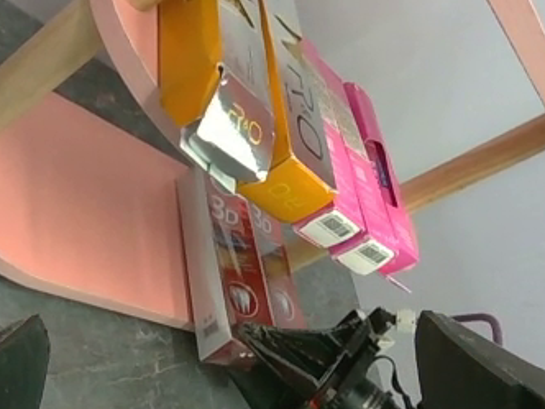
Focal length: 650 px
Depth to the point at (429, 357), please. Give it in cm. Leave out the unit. 13.9
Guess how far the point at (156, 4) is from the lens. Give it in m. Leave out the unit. 0.370
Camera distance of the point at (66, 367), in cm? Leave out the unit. 44.5
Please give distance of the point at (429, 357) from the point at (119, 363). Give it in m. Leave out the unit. 0.394
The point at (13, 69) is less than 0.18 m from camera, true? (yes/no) No.
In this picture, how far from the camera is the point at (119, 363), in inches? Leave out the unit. 19.3
